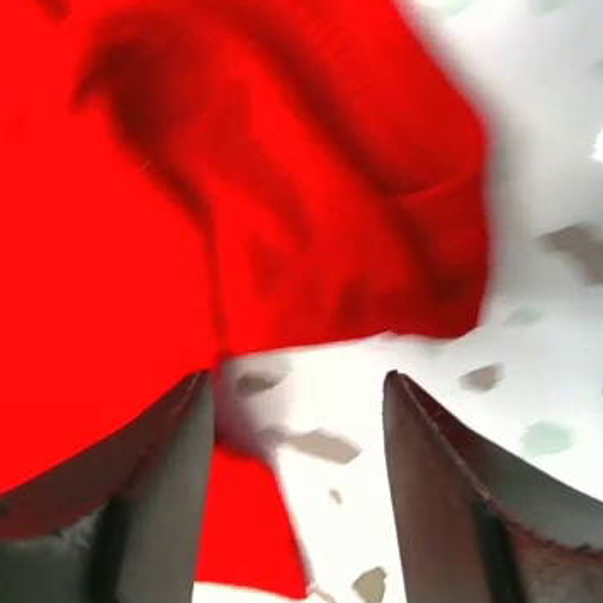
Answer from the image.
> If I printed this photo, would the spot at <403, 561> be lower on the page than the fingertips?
Yep
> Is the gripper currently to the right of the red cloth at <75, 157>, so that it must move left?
Yep
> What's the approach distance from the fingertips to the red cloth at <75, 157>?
65 mm
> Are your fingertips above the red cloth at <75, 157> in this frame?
Nope
